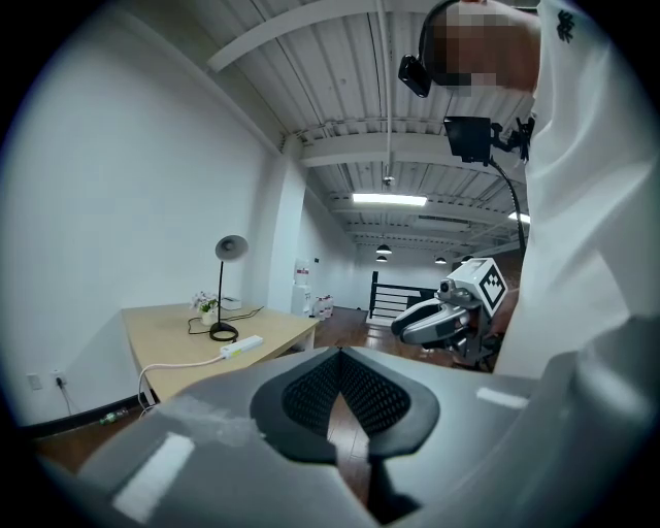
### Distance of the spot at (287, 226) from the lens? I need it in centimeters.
About 177.4 centimeters.

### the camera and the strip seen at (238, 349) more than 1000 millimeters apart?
Nope

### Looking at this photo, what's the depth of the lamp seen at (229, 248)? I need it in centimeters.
I'd say 63.7 centimeters.

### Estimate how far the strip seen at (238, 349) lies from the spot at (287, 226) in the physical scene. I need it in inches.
roughly 59.3 inches

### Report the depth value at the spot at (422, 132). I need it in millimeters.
I'd estimate 1377 millimeters.

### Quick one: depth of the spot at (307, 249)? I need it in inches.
It's about 110.2 inches away.

